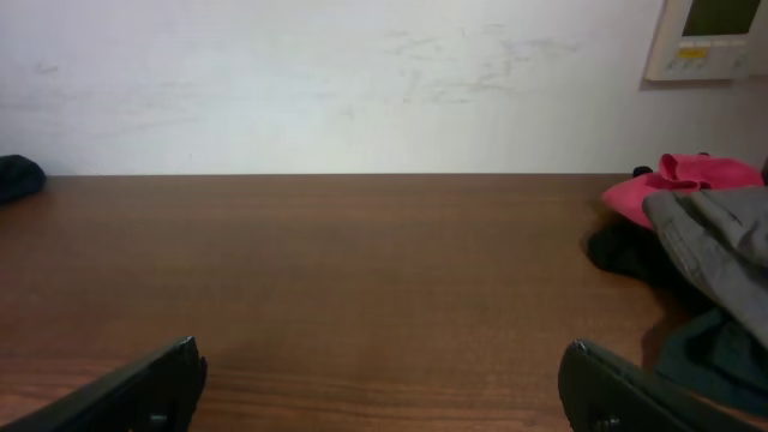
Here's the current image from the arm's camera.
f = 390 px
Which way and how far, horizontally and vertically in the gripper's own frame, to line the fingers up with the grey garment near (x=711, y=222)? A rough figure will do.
It's 29 cm to the right and 8 cm down.
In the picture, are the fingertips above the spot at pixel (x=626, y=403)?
Yes.
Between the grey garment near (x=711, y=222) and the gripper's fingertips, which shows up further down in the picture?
In the picture, the gripper's fingertips appear further down.
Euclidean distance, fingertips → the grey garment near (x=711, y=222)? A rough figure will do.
About 39 cm straight-line.
